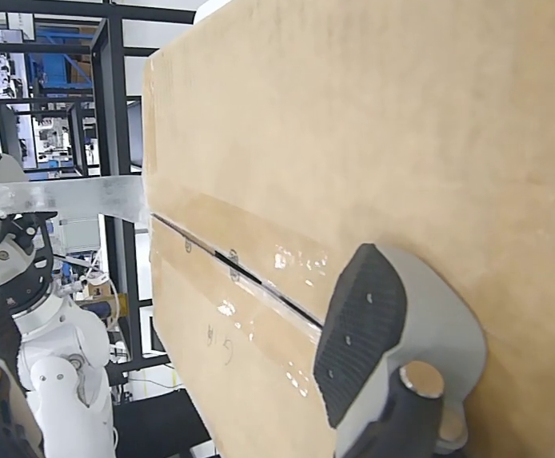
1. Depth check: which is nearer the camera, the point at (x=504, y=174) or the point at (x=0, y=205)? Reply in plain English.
Of the point at (x=504, y=174) and the point at (x=0, y=205), the shallower in depth is the point at (x=504, y=174).
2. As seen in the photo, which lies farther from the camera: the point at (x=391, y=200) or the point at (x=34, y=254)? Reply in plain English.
From the camera's viewpoint, the farther of the point at (x=391, y=200) and the point at (x=34, y=254) is the point at (x=34, y=254).
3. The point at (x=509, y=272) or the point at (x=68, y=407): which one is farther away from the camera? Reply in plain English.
In terms of distance to the camera, between the point at (x=509, y=272) and the point at (x=68, y=407) the larger belongs to the point at (x=68, y=407).
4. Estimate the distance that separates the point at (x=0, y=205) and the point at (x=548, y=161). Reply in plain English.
The segment joining the point at (x=0, y=205) and the point at (x=548, y=161) has a length of 14 inches.
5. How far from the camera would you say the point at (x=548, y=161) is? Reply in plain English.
From the lens, the point at (x=548, y=161) is about 3 inches away.
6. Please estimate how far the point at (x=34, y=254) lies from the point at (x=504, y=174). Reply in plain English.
The straight-line distance between the point at (x=34, y=254) and the point at (x=504, y=174) is 15 inches.
